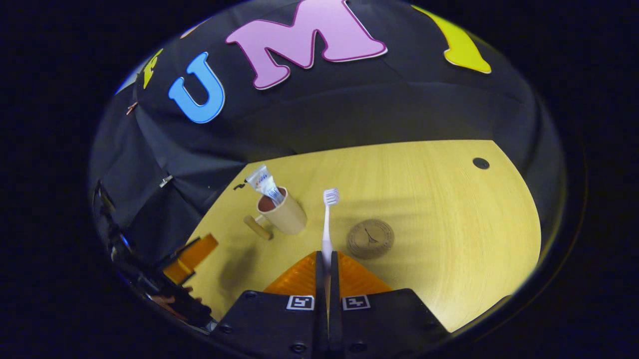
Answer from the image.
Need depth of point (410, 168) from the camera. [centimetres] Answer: 37 centimetres
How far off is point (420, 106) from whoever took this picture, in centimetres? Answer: 33 centimetres
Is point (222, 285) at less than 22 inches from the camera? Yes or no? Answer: yes
